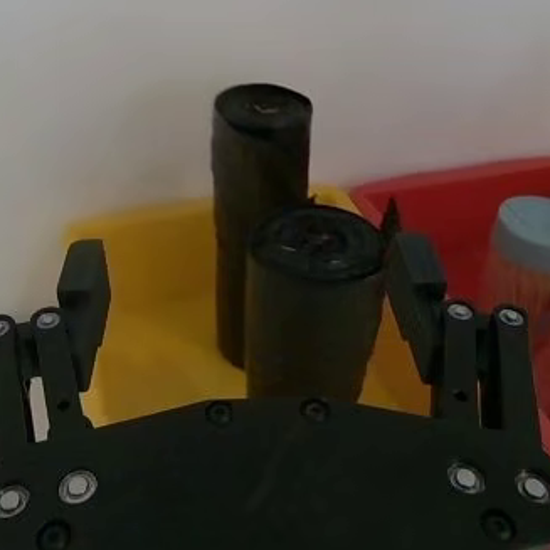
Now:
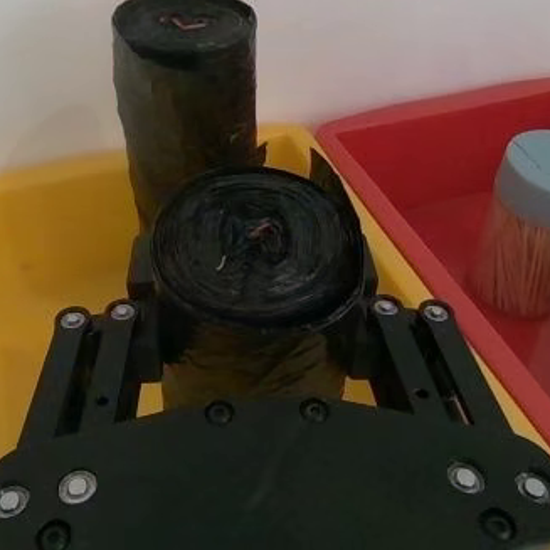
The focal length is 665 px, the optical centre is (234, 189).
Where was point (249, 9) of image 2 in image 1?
[308, 100]
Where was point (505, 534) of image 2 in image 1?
on the gripper
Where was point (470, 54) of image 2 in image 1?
[475, 136]
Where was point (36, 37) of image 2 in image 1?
[146, 112]
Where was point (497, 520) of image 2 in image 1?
on the gripper
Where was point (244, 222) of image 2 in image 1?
[311, 236]
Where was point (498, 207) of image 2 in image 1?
[495, 255]
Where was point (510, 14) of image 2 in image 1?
[508, 105]
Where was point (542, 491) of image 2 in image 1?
on the gripper
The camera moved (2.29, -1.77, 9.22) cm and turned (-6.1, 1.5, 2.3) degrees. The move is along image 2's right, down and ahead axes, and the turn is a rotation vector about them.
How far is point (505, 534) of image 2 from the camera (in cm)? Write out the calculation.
In image 1: it moves with the camera, so can't triangulate
Estimated depth ≈ 10.6 cm
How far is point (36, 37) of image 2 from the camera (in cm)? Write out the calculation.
In image 1: (146, 112)
Lens distortion: small
Corrected for the turn = (146, 112) rotated by (6.1, -1.5, -2.3) degrees = (122, 43)
Parallax in x = 122 - 36 = 86 px
Pixels from centre = 122 - 234 = -112 px
Depth = (focal length · move right - pixels from centre · move ahead) / parallax = (665 · 2.29 - (-112) · 9.22) / 86 = (1522.85 - (-1032.64)) / 86 = 2555.49 / 86 = 29.7 cm
